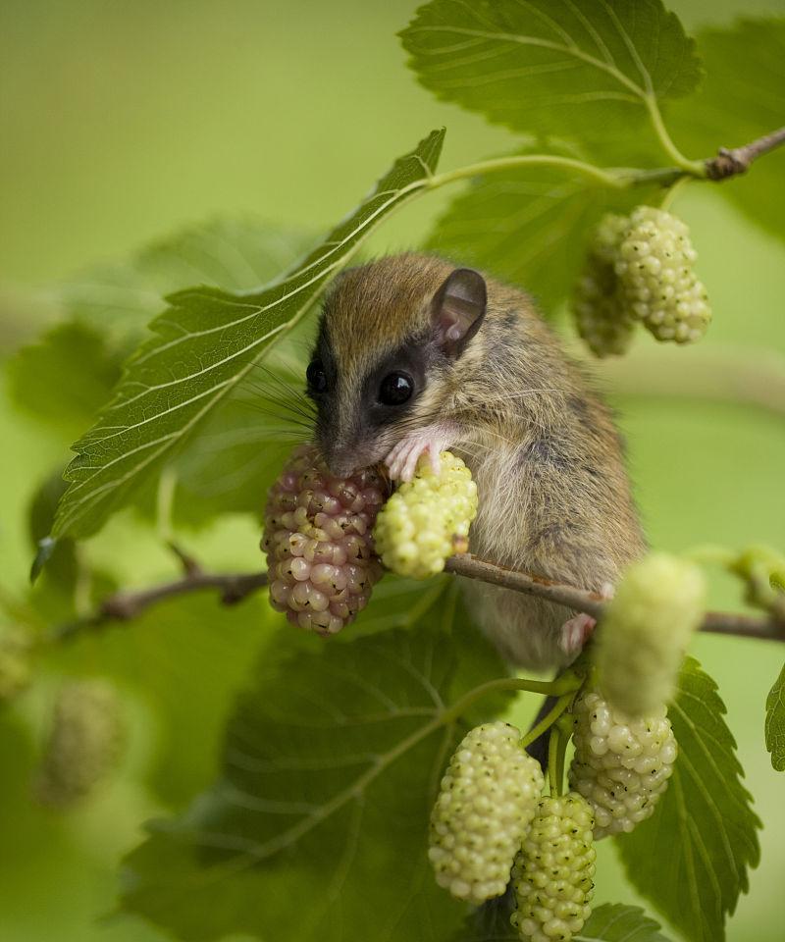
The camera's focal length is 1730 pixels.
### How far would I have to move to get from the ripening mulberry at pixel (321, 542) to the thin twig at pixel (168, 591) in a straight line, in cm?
7.0

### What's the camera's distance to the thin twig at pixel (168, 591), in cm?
26.5

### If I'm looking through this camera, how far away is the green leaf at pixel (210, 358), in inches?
7.9

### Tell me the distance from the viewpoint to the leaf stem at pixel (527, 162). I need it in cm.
22.8

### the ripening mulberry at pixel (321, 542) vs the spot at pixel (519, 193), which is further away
spot at pixel (519, 193)

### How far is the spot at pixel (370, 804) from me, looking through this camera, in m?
0.228

